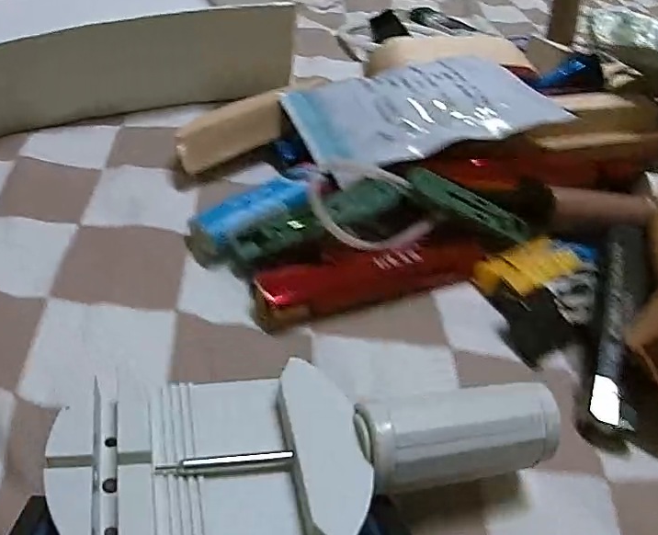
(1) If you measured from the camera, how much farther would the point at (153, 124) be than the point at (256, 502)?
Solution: 14.4 centimeters.
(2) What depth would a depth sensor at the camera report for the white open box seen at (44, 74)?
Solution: 21.9 centimeters.
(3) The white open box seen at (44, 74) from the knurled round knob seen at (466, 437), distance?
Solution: 22.3 centimeters.
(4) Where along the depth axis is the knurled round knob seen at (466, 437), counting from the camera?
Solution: 11.3 centimeters.
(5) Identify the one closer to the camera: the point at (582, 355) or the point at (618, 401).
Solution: The point at (618, 401).
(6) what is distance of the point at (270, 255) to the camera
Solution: 17.2 centimeters.
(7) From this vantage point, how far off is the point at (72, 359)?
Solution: 13.8 centimeters.
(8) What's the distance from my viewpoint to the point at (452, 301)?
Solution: 17.7 centimeters.
